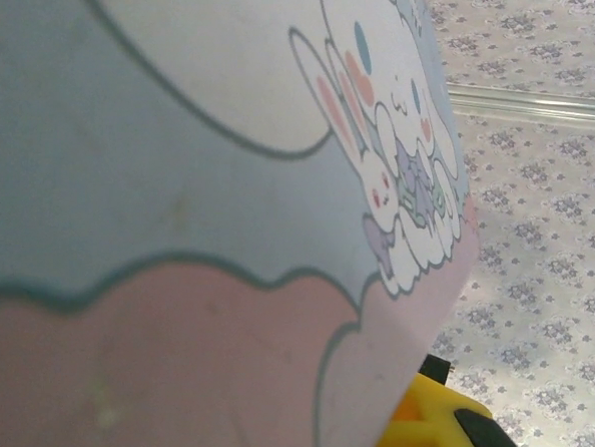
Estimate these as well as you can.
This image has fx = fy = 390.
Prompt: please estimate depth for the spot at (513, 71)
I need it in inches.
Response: Somewhere near 26.7 inches.

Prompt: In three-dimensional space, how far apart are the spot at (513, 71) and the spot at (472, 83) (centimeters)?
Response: Just about 7.7 centimeters.

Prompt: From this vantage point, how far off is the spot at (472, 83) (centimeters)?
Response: Close to 74.1 centimeters.

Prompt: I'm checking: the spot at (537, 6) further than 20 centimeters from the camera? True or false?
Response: True

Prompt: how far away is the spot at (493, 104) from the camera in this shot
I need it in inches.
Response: The depth is 29.6 inches.

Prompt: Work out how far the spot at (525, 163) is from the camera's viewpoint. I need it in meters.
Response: 0.737 meters or so.

